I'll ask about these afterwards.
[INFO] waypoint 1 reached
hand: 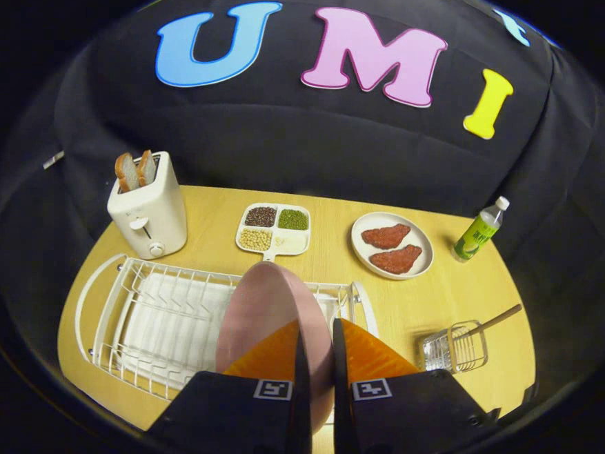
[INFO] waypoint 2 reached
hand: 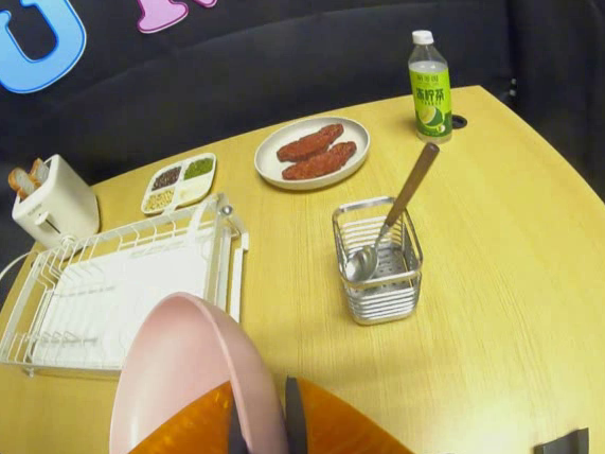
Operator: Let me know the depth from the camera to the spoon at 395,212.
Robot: about 33.6 centimetres
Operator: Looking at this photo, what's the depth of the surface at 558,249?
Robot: about 34.1 centimetres
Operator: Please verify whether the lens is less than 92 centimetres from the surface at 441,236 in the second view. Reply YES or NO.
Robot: YES
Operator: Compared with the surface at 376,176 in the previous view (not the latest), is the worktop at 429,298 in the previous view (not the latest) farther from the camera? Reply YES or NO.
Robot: NO
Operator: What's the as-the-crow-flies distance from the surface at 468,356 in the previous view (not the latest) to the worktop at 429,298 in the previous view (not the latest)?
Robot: about 17.9 centimetres
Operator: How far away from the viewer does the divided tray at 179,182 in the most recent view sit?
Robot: about 65.6 centimetres
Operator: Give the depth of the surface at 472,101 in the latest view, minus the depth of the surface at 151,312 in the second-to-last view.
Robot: 28.5 centimetres
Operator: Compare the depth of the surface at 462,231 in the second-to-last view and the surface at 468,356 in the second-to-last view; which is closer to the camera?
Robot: the surface at 468,356 in the second-to-last view
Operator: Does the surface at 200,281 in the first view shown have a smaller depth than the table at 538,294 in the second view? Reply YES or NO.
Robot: NO
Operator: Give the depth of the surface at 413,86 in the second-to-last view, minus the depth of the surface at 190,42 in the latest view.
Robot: -19.7 centimetres
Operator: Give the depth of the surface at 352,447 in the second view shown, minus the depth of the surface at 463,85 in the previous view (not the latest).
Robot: -31.4 centimetres
